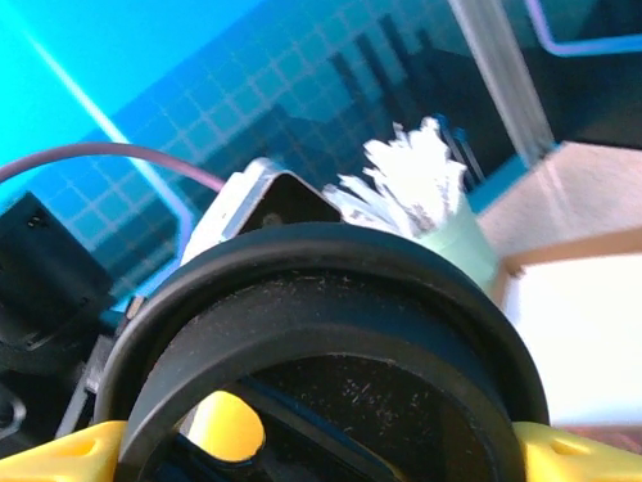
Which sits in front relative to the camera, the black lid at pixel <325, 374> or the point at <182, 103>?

The black lid at pixel <325, 374>

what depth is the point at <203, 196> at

26.8 inches

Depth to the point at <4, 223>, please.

8.2 inches

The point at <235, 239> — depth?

3.5 inches

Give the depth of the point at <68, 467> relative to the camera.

2.8 inches

